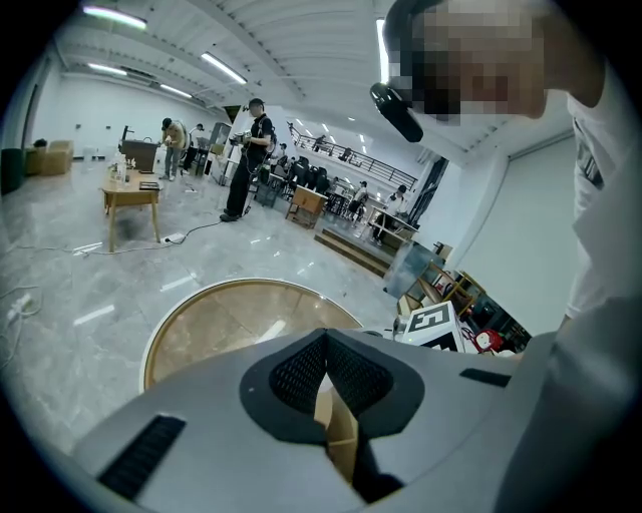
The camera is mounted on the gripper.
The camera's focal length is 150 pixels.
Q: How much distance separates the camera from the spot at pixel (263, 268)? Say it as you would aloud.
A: Four feet.
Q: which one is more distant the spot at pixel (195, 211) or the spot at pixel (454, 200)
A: The spot at pixel (454, 200).
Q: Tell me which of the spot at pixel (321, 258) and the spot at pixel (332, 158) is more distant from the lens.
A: The spot at pixel (332, 158).
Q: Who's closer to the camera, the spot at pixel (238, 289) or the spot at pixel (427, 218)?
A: The spot at pixel (238, 289).
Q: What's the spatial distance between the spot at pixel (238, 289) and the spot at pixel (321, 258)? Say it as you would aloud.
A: Five feet.
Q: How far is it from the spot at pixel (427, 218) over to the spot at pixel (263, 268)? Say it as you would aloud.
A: Twelve feet.
